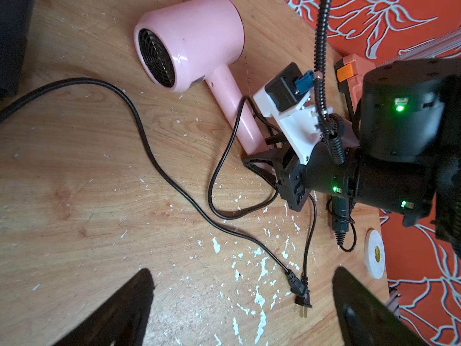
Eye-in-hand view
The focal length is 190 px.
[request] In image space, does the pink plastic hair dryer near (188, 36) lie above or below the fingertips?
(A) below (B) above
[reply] B
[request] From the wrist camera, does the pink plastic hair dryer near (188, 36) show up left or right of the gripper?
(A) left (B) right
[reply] A
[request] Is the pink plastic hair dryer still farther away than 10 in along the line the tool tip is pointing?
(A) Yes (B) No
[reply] B
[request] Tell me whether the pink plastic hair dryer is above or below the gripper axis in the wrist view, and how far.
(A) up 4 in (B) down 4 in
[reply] A
